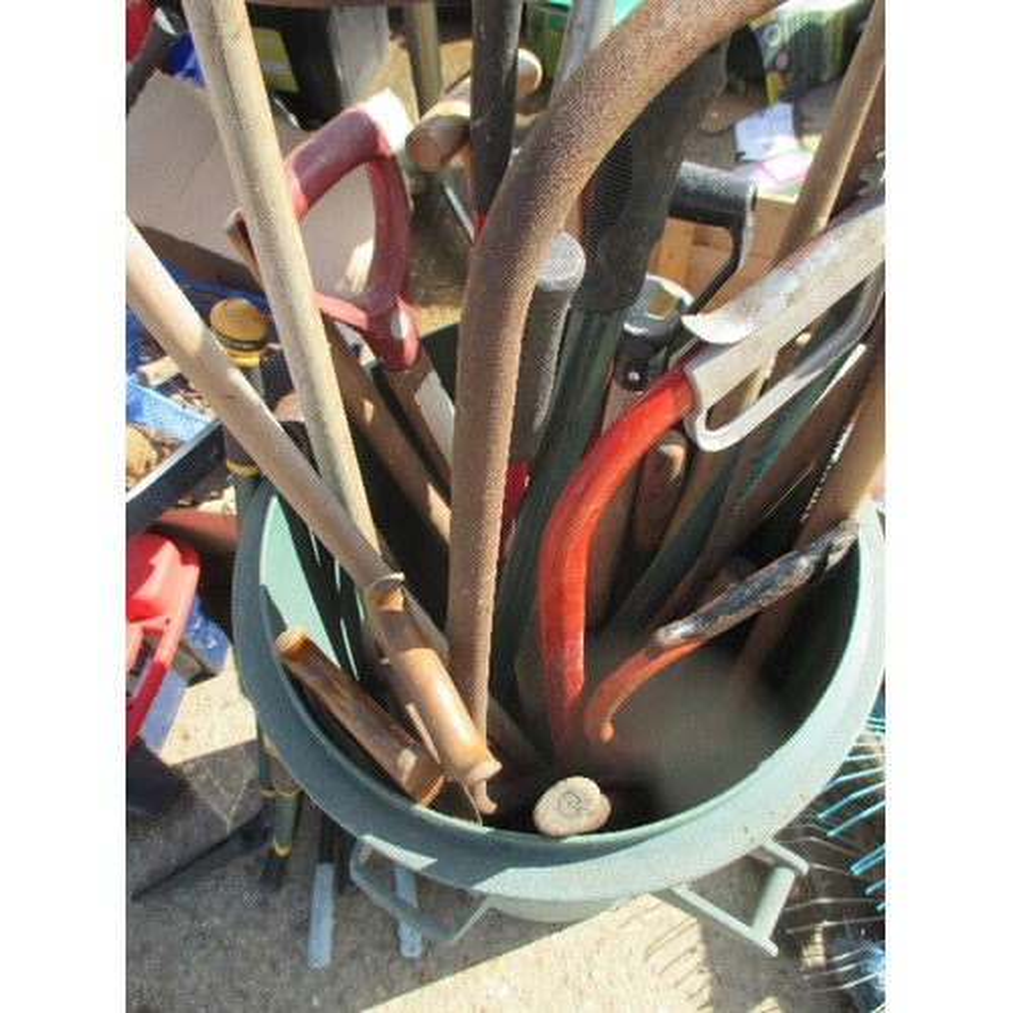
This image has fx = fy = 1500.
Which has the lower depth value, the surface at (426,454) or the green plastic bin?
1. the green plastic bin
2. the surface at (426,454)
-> 1. the green plastic bin
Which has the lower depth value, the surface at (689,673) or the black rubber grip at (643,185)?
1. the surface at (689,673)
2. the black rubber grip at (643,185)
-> 2. the black rubber grip at (643,185)
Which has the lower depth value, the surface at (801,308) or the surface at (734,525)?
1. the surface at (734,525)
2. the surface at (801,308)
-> 2. the surface at (801,308)
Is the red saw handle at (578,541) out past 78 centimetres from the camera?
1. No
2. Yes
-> 2. Yes
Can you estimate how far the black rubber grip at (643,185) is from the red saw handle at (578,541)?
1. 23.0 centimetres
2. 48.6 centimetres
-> 1. 23.0 centimetres
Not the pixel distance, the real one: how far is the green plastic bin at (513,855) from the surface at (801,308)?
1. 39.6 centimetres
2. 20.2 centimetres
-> 1. 39.6 centimetres
